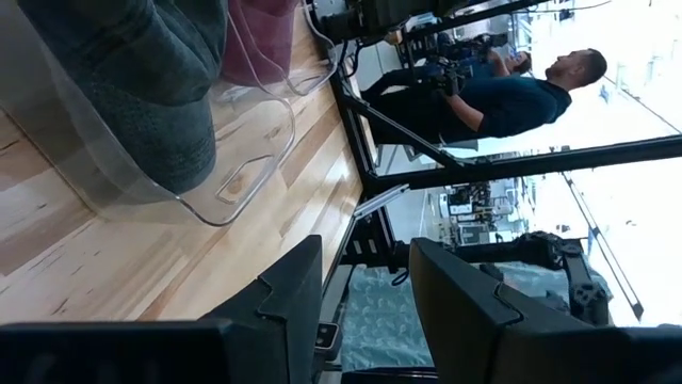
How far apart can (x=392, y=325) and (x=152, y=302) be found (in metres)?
2.602

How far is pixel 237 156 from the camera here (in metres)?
0.417

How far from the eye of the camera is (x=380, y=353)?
2502mm

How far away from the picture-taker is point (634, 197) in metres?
3.843

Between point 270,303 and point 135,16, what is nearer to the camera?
point 270,303

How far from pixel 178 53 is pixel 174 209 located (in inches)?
6.50

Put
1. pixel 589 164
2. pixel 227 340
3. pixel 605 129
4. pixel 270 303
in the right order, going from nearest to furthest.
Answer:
1. pixel 227 340
2. pixel 270 303
3. pixel 589 164
4. pixel 605 129

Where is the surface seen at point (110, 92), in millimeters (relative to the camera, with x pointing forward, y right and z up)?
(213, -145, 64)

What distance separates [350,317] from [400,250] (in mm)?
1976

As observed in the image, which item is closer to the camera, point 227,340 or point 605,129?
point 227,340

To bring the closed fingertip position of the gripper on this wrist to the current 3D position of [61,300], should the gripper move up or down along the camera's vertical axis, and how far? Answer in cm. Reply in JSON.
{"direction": "down", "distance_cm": 5.4}

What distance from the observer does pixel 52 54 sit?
183 millimetres

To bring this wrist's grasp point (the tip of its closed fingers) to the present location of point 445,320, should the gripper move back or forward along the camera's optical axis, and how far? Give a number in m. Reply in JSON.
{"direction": "back", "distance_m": 0.031}

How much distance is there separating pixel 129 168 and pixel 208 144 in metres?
0.094

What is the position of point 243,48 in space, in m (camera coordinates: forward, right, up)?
(0.351, -0.102, 0.150)

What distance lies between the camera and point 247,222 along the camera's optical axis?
43.9 cm

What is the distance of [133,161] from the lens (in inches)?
8.85

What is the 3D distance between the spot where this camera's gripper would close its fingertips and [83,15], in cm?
19.3

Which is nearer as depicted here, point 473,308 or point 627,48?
point 473,308

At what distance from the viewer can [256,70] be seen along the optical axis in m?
0.379

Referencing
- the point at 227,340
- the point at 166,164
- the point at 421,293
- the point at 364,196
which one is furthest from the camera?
the point at 364,196

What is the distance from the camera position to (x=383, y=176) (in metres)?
0.961

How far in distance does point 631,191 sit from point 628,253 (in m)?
0.704

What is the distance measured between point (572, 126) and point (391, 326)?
3.331 metres

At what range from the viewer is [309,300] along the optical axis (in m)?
0.081

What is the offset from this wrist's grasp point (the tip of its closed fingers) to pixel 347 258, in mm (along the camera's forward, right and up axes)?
(960, 4, -176)

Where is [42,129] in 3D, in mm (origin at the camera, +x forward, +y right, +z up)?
(242, -214, 47)
